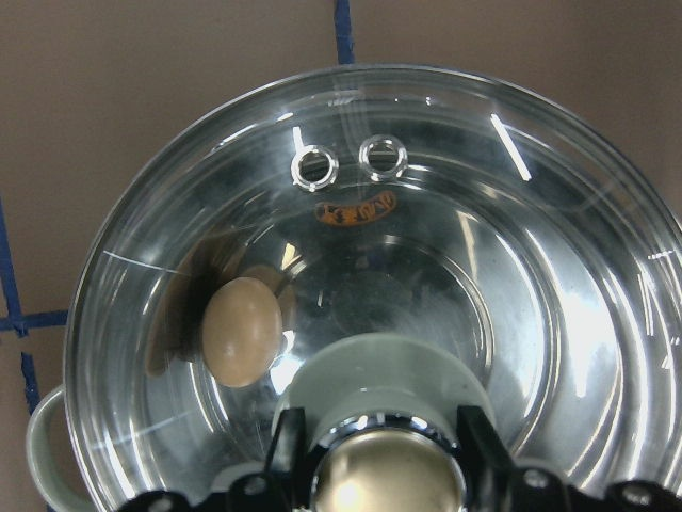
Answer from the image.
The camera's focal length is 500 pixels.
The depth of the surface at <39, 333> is 0.34 m.
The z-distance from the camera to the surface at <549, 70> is 0.31 m.
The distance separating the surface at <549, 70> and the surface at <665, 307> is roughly 0.18 m.
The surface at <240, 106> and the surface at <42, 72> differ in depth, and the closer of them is the surface at <240, 106>.
